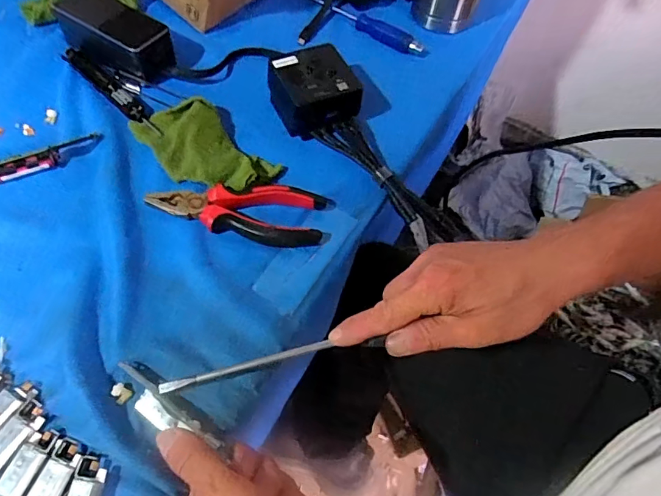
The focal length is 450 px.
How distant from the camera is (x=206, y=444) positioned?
0.29 metres

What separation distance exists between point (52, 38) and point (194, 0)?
0.17 metres

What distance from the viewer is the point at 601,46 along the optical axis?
0.81 m

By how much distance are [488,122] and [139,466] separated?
2.855 ft

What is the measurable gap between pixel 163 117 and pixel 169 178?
75mm

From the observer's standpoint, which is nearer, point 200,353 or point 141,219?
point 200,353

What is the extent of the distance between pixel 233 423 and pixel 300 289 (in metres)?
0.12

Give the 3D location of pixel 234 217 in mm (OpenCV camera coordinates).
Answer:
(-85, -26, 391)

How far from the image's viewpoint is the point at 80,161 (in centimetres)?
42.1

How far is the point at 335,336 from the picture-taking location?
12.62 inches

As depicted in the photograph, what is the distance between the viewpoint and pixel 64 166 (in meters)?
0.42

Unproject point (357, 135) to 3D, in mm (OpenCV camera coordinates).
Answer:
(25, -111, 449)

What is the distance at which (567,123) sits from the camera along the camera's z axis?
892mm

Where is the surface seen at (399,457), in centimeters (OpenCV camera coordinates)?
(13.4, 41.4, 90.8)

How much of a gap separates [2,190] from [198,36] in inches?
10.97

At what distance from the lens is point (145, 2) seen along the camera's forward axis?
0.56 meters

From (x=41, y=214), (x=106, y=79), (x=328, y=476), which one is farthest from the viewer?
(x=328, y=476)

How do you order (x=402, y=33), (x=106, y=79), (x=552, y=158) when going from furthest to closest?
(x=552, y=158)
(x=402, y=33)
(x=106, y=79)

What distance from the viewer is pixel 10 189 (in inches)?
15.73

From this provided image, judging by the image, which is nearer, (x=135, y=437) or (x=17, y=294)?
(x=135, y=437)

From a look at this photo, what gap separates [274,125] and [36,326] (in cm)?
29.1

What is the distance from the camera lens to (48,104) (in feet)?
1.49

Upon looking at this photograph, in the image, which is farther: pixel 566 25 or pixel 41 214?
pixel 566 25
